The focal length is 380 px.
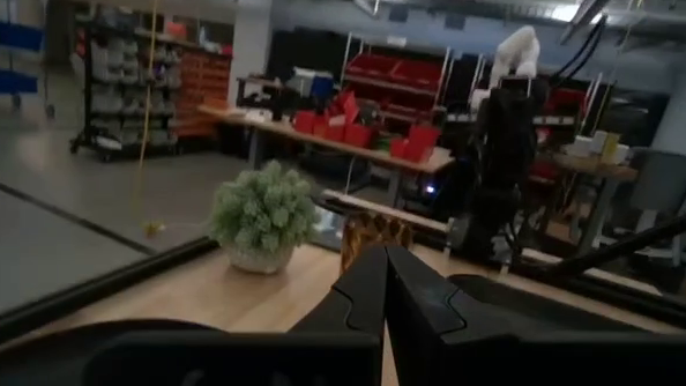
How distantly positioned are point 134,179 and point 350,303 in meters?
3.847

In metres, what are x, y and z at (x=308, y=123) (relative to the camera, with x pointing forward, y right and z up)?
(2.531, -0.227, 0.468)

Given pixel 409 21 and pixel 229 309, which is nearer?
pixel 229 309

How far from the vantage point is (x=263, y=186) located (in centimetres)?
47.7

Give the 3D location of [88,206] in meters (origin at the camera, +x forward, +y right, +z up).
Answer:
(2.699, -1.813, -0.096)

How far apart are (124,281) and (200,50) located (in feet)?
15.415

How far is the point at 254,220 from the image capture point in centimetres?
45.6

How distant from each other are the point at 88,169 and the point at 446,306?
4.130 m

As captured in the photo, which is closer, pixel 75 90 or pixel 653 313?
pixel 653 313

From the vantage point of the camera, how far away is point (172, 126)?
4513 mm

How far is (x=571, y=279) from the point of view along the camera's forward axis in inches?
25.50

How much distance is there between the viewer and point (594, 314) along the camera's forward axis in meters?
0.529

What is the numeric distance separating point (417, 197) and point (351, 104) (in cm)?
83.9

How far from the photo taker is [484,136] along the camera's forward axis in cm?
54.4

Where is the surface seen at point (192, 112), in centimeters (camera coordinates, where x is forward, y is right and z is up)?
(465.4, -184.8, 98.3)

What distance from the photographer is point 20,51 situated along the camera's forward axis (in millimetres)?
3506

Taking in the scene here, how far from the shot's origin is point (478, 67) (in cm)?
378.4

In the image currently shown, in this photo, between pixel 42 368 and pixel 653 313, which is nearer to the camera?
pixel 42 368

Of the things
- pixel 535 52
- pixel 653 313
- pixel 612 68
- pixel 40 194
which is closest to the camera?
pixel 653 313

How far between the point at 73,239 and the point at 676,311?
269.7cm

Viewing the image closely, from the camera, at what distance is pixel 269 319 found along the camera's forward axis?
0.425 metres

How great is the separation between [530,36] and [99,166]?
12.107 feet

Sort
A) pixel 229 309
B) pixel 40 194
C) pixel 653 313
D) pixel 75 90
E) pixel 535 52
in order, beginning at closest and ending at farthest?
pixel 229 309 < pixel 653 313 < pixel 535 52 < pixel 40 194 < pixel 75 90
